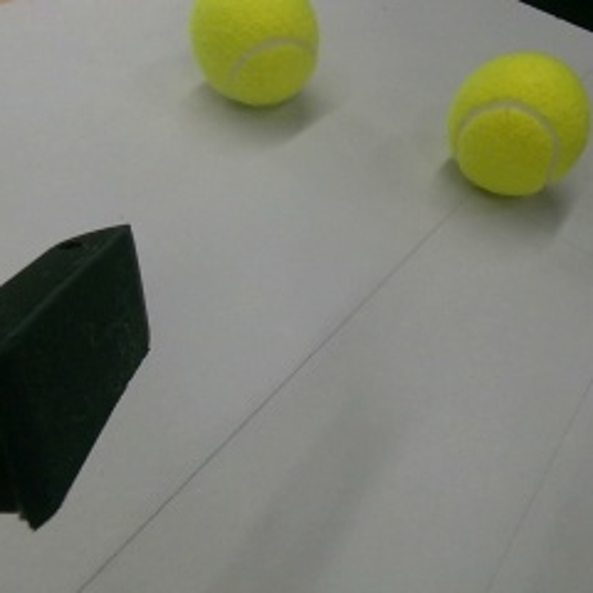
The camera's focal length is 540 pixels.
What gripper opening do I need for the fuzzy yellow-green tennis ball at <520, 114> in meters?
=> 0.063 m
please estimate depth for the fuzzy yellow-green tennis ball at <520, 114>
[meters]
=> 0.233 m
